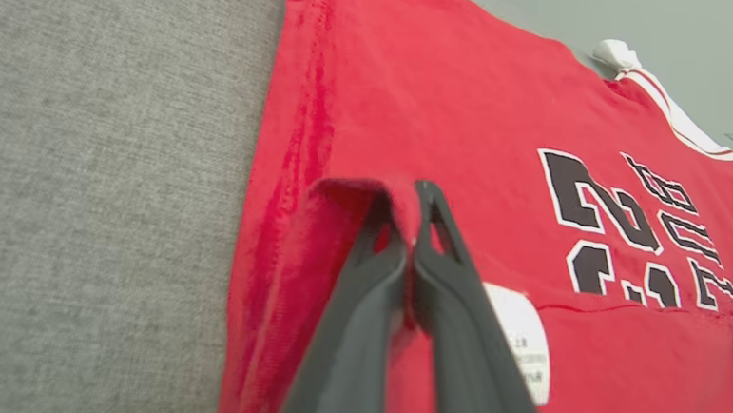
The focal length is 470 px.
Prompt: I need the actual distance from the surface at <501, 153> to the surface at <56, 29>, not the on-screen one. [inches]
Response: Roughly 6.8 in.

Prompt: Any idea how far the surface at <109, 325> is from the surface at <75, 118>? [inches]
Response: Close to 2.1 in.

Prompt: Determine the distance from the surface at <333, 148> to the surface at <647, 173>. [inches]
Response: roughly 8.8 in

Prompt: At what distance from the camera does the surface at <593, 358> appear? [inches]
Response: The surface at <593, 358> sits about 6.6 in away.

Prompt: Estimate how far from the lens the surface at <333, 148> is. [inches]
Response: The depth is 6.0 in.

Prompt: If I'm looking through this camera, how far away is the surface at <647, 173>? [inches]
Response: Its depth is about 10.9 in.

